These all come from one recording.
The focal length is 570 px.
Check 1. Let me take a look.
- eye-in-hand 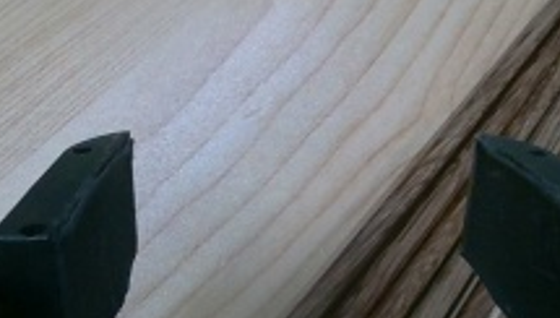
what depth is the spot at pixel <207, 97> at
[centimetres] 15.1 cm
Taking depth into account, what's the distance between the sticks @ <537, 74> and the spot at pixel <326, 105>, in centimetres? 5.9 cm
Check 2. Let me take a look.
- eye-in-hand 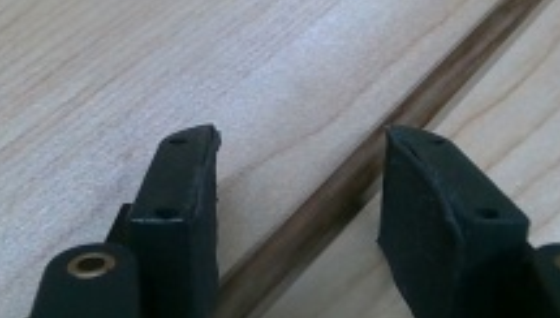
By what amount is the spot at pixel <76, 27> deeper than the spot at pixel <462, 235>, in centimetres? 5.0 cm
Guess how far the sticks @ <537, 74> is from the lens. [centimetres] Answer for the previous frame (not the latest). 15.8 cm
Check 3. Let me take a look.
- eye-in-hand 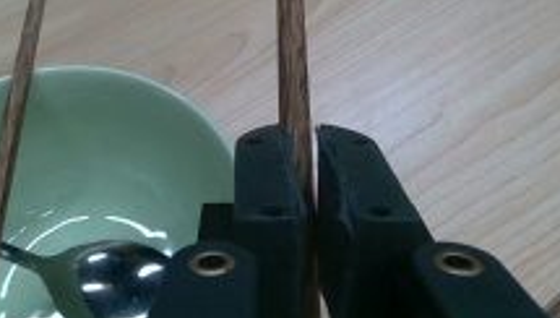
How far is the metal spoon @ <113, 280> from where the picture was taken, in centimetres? 17.9 cm
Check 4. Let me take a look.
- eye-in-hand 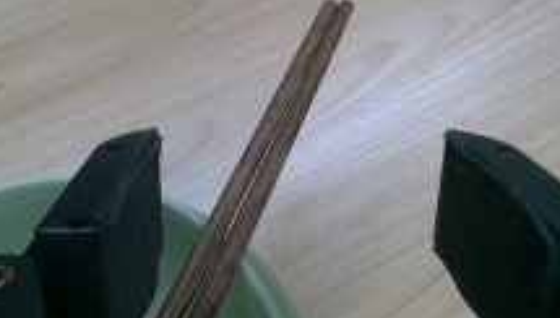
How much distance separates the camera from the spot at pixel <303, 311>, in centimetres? 20.9 cm
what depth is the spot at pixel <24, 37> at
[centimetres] 24.6 cm
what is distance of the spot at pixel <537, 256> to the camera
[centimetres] 7.5 cm
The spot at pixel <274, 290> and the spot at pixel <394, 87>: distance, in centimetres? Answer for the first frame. 6.5 cm
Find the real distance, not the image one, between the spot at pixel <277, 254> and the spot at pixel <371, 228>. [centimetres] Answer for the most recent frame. 3.8 cm
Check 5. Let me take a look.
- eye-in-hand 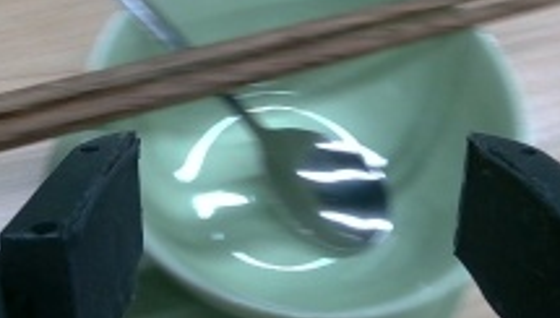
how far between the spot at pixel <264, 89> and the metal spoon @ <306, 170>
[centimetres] 4.7 cm
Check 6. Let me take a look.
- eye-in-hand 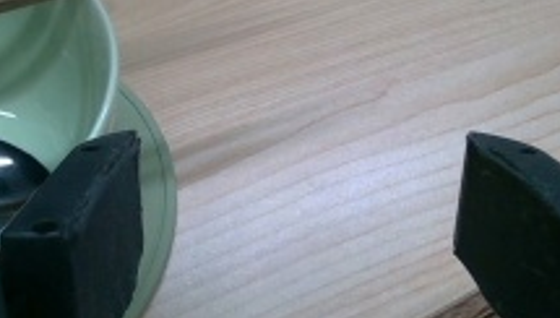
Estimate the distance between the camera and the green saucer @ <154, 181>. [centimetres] 20.0 cm
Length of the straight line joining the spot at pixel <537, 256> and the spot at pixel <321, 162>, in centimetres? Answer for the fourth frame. 16.0 cm
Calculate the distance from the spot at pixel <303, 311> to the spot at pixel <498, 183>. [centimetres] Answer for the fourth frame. 13.7 cm
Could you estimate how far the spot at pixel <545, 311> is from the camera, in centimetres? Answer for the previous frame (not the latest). 7.9 cm
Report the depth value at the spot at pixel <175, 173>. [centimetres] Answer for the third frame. 19.7 cm
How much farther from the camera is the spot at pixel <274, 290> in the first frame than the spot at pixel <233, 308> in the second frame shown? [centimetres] 2.7 cm
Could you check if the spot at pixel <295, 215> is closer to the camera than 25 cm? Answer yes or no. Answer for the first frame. yes
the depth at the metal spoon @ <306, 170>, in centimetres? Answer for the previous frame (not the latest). 18.2 cm
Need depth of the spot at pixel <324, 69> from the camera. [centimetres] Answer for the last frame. 25.0 cm
